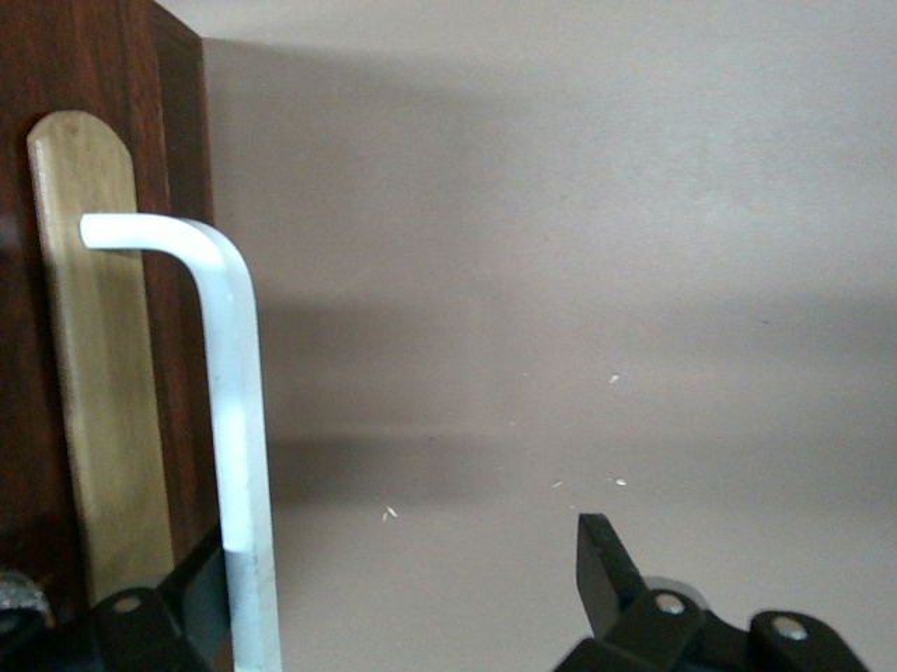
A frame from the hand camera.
- For the white handle near (238, 462), what's the left/right correction for the gripper (meters)? A rough figure will do.
- 0.04 m to the left
- What's the image-vertical offset of the white handle near (238, 462) from the gripper's line in the wrist camera (meters)? A rough figure will do.
- 0.04 m up
